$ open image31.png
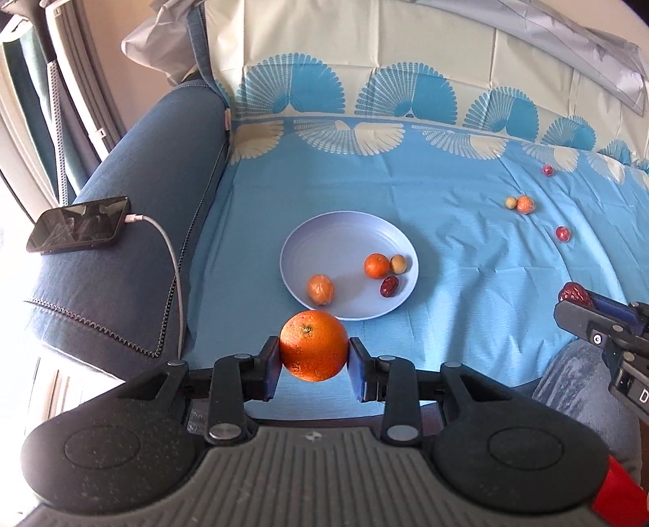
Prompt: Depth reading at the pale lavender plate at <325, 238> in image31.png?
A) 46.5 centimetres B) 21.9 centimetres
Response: A

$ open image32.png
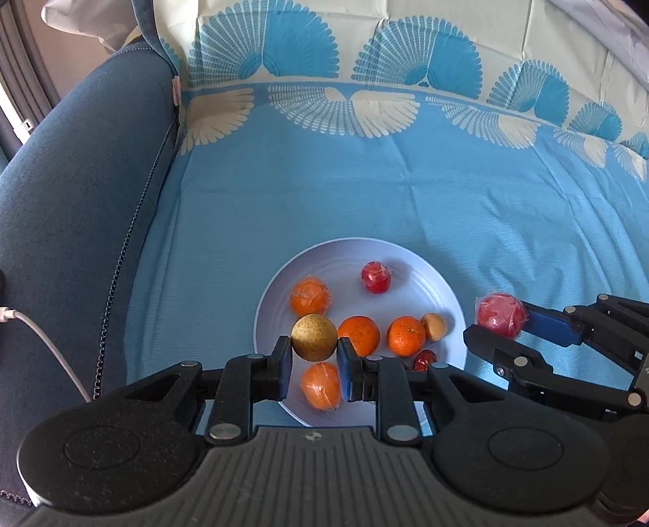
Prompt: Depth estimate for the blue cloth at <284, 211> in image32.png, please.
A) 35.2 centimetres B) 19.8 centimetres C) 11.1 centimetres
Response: A

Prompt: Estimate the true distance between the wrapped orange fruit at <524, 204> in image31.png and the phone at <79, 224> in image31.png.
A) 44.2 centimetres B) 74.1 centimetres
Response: B

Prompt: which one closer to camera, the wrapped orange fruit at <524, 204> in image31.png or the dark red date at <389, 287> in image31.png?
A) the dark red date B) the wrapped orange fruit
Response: A

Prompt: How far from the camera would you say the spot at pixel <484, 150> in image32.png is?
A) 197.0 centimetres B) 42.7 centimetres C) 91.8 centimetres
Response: B

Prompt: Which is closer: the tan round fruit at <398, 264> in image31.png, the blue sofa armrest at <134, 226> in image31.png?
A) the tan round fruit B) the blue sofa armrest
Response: B

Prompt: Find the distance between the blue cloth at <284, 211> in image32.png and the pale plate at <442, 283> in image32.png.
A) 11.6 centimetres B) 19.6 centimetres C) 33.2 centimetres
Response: B

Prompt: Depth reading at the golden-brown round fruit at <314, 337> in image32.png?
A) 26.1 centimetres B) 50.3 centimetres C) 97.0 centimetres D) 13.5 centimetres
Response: D

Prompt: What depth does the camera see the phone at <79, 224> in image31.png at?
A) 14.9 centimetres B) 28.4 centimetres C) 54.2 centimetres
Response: B

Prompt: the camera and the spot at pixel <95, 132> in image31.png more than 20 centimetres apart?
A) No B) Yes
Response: B

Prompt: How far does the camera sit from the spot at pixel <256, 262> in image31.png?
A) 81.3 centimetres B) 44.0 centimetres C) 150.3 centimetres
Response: B

